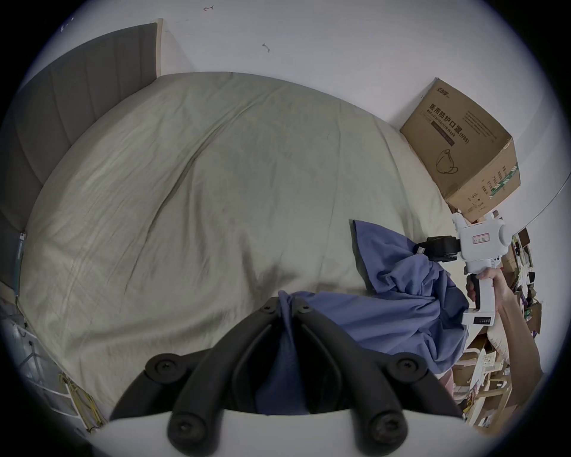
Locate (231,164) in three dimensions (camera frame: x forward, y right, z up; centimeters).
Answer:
(26.2, -9.1, 10.8)

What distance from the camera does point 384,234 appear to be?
0.27 meters

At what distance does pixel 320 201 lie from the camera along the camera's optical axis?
0.28 metres

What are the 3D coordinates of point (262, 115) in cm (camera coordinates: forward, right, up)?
(37.1, -6.0, 29.2)

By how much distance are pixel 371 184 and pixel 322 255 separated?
23.6 cm

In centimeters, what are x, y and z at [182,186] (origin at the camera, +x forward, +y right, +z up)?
(21.9, -15.5, 6.4)

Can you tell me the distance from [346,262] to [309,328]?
178mm

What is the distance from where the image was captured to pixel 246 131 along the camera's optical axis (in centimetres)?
31.8

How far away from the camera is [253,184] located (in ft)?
0.84

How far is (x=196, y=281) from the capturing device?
17.0 centimetres

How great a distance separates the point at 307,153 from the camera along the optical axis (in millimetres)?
332

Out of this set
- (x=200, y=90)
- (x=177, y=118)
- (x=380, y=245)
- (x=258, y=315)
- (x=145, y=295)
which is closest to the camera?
(x=258, y=315)

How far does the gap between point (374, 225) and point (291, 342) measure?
0.844 feet

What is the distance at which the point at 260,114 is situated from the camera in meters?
0.37

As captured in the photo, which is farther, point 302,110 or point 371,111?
point 371,111

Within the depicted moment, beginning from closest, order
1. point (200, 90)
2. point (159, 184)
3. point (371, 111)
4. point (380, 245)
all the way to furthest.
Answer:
point (159, 184)
point (380, 245)
point (200, 90)
point (371, 111)

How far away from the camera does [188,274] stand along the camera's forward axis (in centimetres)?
17.1

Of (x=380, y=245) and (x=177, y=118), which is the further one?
(x=177, y=118)

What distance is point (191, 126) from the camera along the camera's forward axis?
0.29 metres

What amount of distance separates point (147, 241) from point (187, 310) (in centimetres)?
10.3

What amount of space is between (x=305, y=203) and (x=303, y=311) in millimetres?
200

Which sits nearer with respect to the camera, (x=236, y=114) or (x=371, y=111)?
(x=236, y=114)

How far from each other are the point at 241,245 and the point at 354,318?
16.0cm
